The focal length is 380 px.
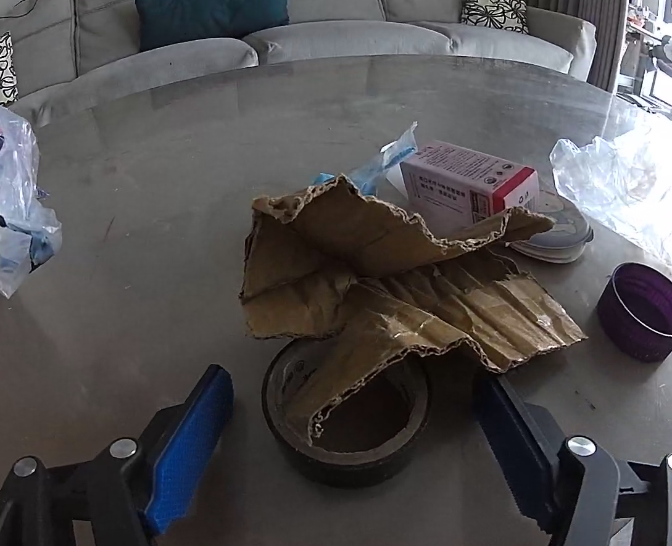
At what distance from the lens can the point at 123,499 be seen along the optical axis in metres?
0.054

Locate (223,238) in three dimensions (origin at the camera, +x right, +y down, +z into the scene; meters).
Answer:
(-0.058, -0.018, 0.190)

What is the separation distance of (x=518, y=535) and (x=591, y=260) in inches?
5.80

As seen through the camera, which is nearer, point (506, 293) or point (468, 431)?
point (468, 431)

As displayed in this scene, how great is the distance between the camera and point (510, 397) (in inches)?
3.40

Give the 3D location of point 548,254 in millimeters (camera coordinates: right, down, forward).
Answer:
(102, -9, 162)

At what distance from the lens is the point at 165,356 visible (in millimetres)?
134

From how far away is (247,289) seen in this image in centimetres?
11.7

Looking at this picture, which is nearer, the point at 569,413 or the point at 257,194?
the point at 569,413

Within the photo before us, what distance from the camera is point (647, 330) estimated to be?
4.35 inches

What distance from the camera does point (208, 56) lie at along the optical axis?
0.998 metres

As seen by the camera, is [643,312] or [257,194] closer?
[643,312]

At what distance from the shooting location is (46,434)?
104 millimetres

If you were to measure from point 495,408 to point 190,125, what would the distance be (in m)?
0.360

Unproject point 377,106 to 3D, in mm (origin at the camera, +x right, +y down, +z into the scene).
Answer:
(40, -166, 351)

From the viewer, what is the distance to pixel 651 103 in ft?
7.291

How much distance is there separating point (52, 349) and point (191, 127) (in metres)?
0.264

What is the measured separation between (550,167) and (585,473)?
25.7cm

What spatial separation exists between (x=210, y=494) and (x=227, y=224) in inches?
5.54

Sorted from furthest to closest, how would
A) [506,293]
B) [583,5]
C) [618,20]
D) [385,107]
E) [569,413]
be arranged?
[583,5] → [618,20] → [385,107] → [506,293] → [569,413]

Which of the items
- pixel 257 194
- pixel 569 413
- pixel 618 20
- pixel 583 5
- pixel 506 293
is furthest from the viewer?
pixel 583 5

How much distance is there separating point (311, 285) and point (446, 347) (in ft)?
0.176

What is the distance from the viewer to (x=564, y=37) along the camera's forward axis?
4.499 ft
